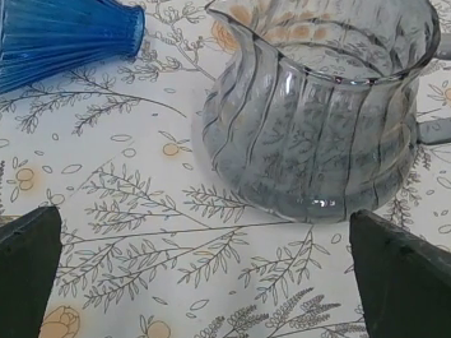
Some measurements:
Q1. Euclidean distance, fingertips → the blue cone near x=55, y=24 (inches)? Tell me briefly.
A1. Around 7.0 in, I'd say.

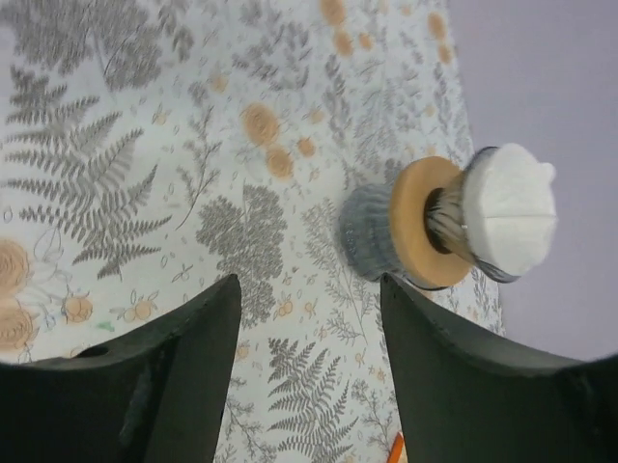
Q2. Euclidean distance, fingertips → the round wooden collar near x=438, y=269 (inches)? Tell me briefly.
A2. Around 8.5 in, I'd say.

